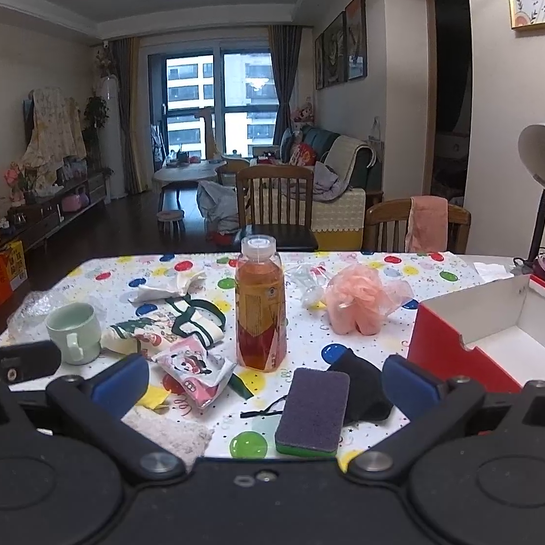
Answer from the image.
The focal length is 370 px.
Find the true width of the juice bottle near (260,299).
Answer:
approximately 6.4 cm
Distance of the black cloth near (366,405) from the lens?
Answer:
approximately 39.6 cm
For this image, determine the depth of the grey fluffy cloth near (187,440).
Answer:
approximately 37.2 cm
